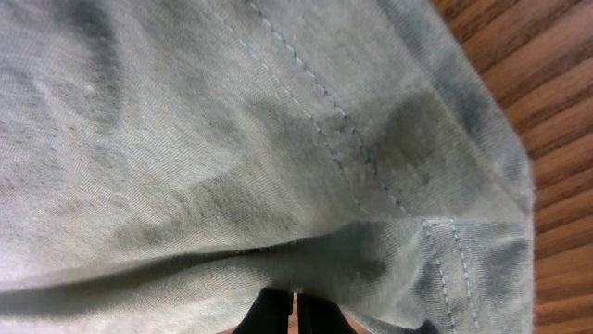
> How far does the spot at pixel [157, 225] lie from the point of view of this shot? (Unit: centimetres) Roughly is fine. Don't use digits.
Eight centimetres.
> Distance from camera to the spot at pixel [184, 229]: does it exceed 6 centimetres?
Yes.
> How long would a straight line from the spot at pixel [47, 65] to the spot at pixel [157, 225] be? (Unit: centimetres) Roughly is fine. Don't use digits.
Five centimetres.
> Work out how far the spot at pixel [369, 230] is from the camera's viewpoint. (Unit: centimetres) Roughly is fine. Don't use digits.
Seven centimetres.
> Quick one: depth of the spot at pixel [189, 24]? (Unit: centimetres) Roughly is fine. Don't use digits.
Five centimetres.
